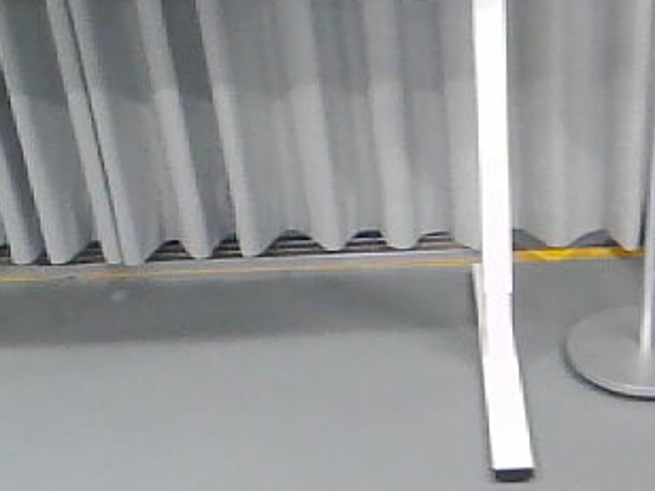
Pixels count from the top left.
Q1. Point to the table leg.
A1. [500, 260]

